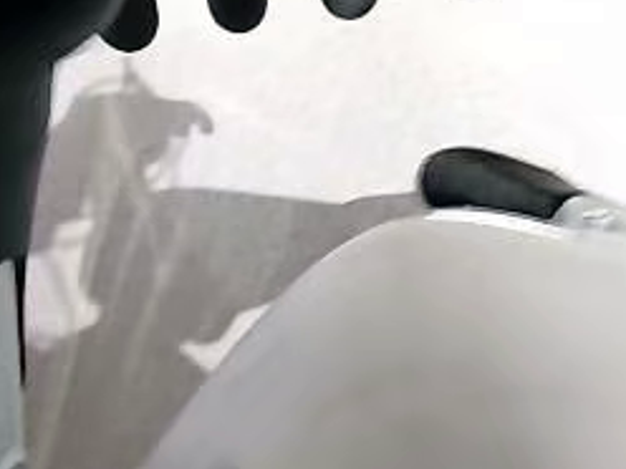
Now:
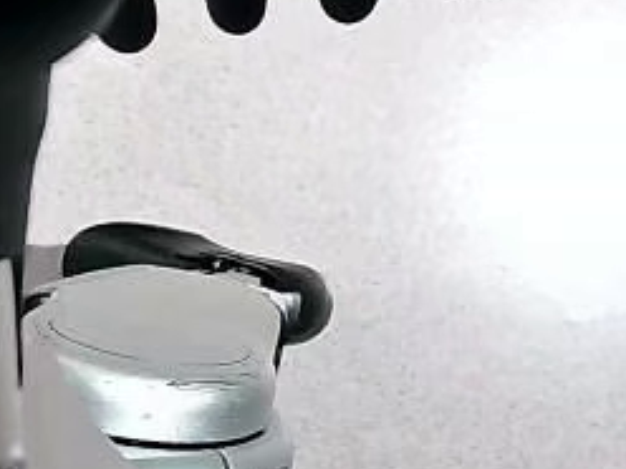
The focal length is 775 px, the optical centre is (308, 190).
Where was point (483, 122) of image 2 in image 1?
out of view
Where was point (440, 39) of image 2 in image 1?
out of view
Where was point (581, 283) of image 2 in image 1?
out of view
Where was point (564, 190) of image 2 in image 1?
out of view
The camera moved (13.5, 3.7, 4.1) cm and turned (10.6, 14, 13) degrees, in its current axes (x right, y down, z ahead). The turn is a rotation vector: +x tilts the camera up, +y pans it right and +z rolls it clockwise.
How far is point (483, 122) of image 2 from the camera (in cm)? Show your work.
Match in image 1: out of view, so can't triangulate
Depth ≈ 59.4 cm
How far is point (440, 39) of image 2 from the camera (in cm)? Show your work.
Match in image 1: out of view, so can't triangulate
Depth ≈ 59.8 cm
